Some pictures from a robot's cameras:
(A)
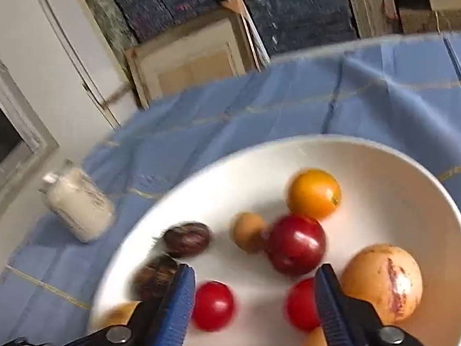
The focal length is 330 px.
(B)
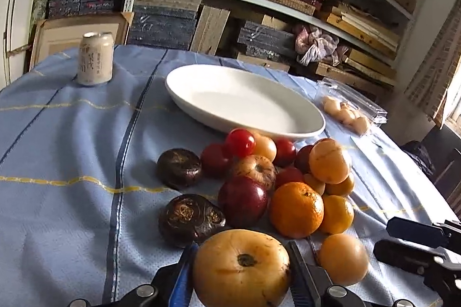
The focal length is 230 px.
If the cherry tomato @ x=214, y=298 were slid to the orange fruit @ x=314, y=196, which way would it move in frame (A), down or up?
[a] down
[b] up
[b] up
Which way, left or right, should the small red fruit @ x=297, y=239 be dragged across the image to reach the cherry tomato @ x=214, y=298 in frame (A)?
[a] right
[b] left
[b] left
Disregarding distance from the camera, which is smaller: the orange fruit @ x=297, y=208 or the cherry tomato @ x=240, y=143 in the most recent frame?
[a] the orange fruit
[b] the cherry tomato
[b] the cherry tomato
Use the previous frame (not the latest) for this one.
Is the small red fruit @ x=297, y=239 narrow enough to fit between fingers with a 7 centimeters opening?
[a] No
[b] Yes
[b] Yes
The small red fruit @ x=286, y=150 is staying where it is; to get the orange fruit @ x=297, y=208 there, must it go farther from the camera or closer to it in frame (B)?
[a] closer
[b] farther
[b] farther
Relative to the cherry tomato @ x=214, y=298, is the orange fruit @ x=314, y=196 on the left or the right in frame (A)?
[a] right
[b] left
[a] right
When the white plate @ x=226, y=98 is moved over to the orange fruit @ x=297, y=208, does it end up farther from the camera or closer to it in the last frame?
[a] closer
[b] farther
[a] closer
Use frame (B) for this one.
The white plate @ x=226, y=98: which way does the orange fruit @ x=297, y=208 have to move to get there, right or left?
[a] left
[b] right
[a] left
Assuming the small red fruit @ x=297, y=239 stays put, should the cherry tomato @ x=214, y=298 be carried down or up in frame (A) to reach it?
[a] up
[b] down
[a] up
